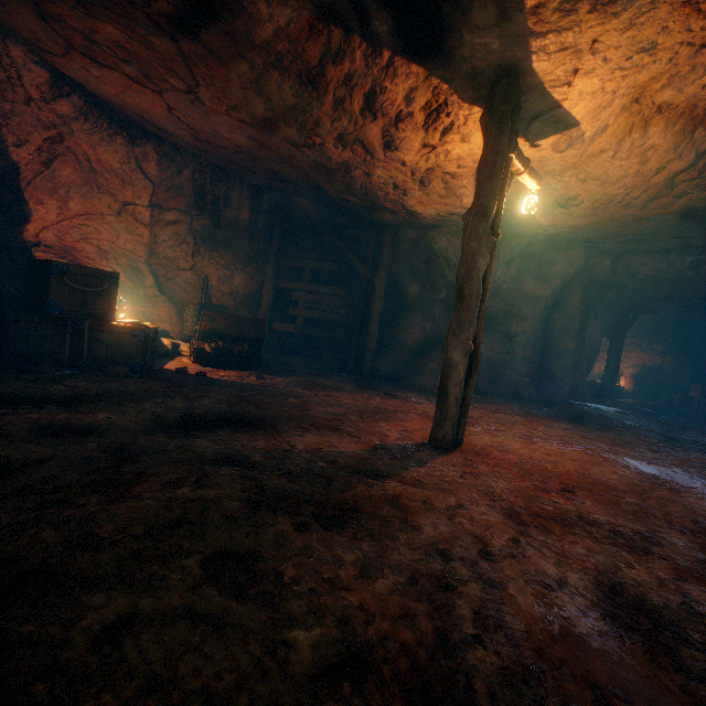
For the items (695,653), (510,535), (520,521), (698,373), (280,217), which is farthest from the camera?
(698,373)

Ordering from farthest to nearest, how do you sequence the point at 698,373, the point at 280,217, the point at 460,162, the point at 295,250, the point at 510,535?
the point at 698,373
the point at 295,250
the point at 280,217
the point at 460,162
the point at 510,535

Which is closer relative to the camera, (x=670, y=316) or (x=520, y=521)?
(x=520, y=521)

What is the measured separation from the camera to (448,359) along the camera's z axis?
461 cm

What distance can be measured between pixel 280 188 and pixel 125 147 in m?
3.75

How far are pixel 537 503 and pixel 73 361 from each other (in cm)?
725

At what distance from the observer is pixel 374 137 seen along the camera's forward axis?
5.85 meters

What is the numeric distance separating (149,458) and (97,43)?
6.34m

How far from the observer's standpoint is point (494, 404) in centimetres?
875

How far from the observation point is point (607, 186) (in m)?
6.71

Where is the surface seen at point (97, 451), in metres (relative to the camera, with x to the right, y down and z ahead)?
(-2.22, 0.86, 3.06)

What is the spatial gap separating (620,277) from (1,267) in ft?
56.0

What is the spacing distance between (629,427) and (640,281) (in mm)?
6919

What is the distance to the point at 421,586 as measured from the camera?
187 centimetres

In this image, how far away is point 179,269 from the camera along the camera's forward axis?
35.8 feet

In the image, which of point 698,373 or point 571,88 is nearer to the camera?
point 571,88

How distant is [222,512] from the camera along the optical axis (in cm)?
215

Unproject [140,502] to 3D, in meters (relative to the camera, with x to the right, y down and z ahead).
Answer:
(-1.26, 0.89, 2.10)

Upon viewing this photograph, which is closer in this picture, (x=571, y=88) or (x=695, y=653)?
(x=695, y=653)

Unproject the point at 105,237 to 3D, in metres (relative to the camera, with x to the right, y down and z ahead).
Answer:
(-6.56, -3.05, 9.35)

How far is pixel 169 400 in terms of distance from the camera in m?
4.64

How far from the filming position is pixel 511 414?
7777mm

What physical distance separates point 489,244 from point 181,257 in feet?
31.1
